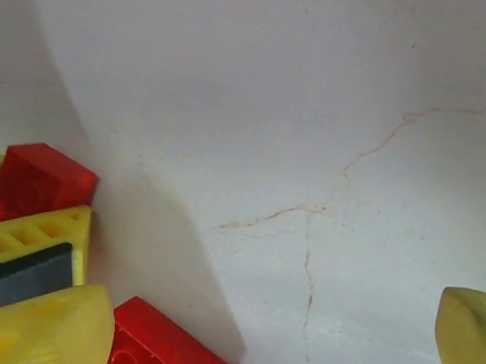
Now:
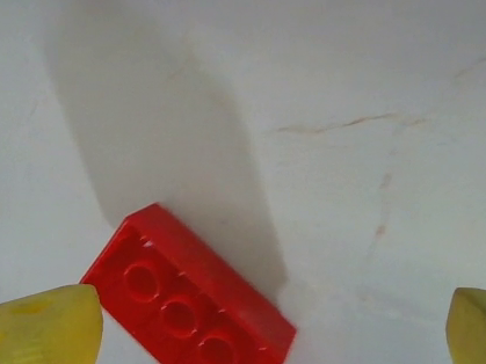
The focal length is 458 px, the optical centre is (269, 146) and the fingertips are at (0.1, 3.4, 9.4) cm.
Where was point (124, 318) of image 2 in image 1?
out of view
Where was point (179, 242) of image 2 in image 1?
[154, 328]
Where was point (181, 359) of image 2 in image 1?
out of view
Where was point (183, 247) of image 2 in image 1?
[157, 332]
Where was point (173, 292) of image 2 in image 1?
out of view
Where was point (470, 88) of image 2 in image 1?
[356, 179]
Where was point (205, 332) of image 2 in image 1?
out of view
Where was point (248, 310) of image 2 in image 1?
out of view
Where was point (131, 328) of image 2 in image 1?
out of view
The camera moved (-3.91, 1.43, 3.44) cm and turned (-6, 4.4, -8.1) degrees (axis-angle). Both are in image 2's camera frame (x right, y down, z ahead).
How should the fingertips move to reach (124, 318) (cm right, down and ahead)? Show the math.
Match in image 1: out of view, so can't triangulate
Estimated depth ≈ 14.4 cm
Right of the camera = (x - centre x) × depth / focal length = (124 - 269) × 14.4 / 458 = -4.6 cm
Down from the camera = (y - centre y) × depth / focal length = (318 - 146) × 14.4 / 458 = 5.4 cm
Offset = (right, down, depth) - fingertips = (-4.6, 5.4, 14.4) - (0.1, 3.4, 9.4) = (-4.7, 2.0, 5.0) cm
Between the fingers? no
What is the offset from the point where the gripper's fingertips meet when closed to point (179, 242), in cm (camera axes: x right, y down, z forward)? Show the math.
Match in image 1: (154, 328)
Lens distortion: small
Without the rotation = (154, 328) rotated by (6, -4.4, 8.1) degrees = (99, 258)
Parallax in x = 99 - 179 = -80 px
Pixels from centre = 99 - 269 = -170 px
Depth = (focal length × move right - pixels from centre × move ahead) / parallax = (458 × (-3.91) - (-170) × 3.44) / (-80) = (-1790.78 - (-584.8)) / (-80) = -1205.98 / (-80) = 15.1 cm
Right of the camera = (x - centre x) × depth / focal length = (179 - 269) × 15.1 / 458 = -3.0 cm
Down from the camera = (y - centre y) × depth / focal length = (242 - 146) × 15.1 / 458 = 3.2 cm
Offset = (right, down, depth) - fingertips = (-3.0, 3.2, 15.1) - (0.1, 3.4, 9.4) = (-3.1, -0.2, 5.7) cm
Between the fingers? no
